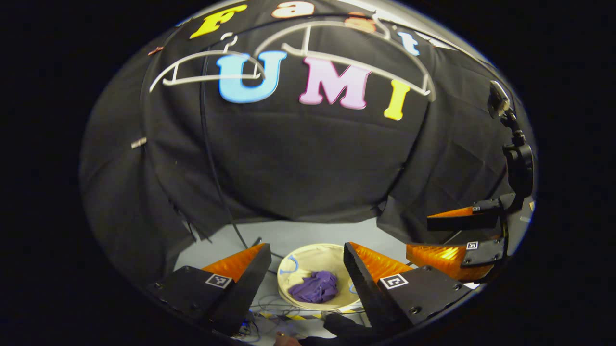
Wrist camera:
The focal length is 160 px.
Prompt: Determine whether the spot at pixel x=334, y=127 is positioned farther from the camera than the spot at pixel x=301, y=203. Return a boolean.
Response: false

Prompt: What's the 3D distance the spot at pixel x=301, y=203 to the spot at pixel x=322, y=128? Reply in plain English.
Response: 61.6 centimeters

Prompt: What's the camera depth reading for the spot at pixel x=322, y=128? Reply in plain English.
Response: Depth: 76.8 centimeters.

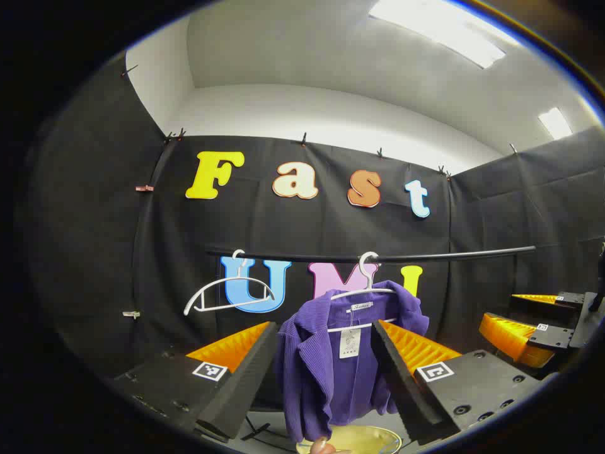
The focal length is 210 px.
Prompt: Determine whether the spot at pixel x=340, y=117 is positioned farther from the camera than the spot at pixel x=443, y=310. Return a boolean.
Response: true

Prompt: What's the 3D distance the spot at pixel x=227, y=93 to the spot at pixel x=443, y=310? Reply in plain English.
Response: 294.5 centimeters

Prompt: What's the camera depth reading for the spot at pixel x=191, y=174? Reply in plain English.
Response: Depth: 95.8 centimeters.

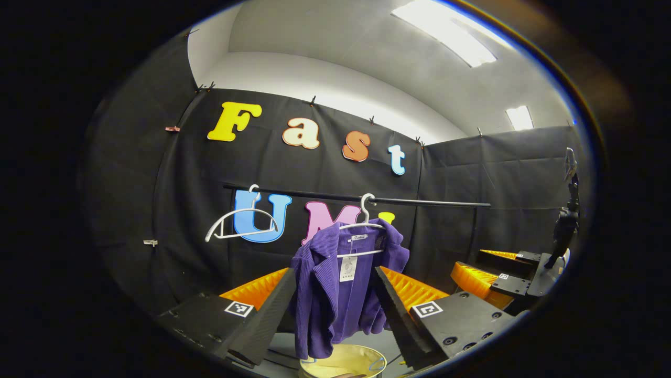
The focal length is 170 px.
Prompt: Determine whether the spot at pixel x=208, y=254 is positioned farther from the camera than the spot at pixel x=422, y=249. Return a boolean.
Response: false

Prompt: What's the 3D distance the spot at pixel x=237, y=96 to the spot at pixel x=238, y=118? Reply in plain English.
Response: 24.6 centimeters

Prompt: What's the camera depth reading for the spot at pixel x=435, y=244? Reply in plain English.
Response: Depth: 110.7 centimeters.

